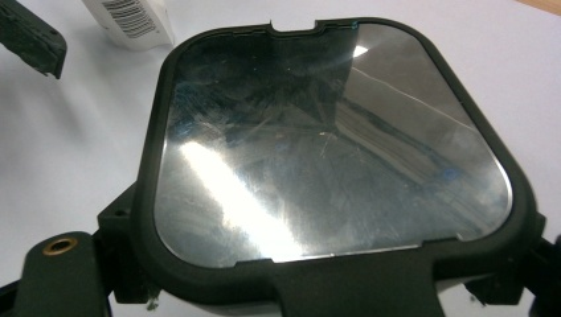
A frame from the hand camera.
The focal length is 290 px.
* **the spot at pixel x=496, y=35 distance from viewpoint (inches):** 8
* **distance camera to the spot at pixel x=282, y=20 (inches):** 10
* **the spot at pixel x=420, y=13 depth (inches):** 9
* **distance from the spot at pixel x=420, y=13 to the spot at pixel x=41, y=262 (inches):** 11
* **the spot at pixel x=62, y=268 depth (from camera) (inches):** 2
